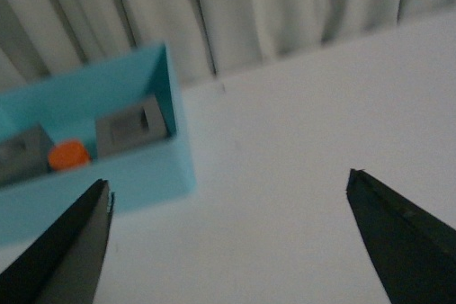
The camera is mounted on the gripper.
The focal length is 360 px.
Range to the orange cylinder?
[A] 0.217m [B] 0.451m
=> [B]
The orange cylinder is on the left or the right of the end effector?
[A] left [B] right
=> [A]
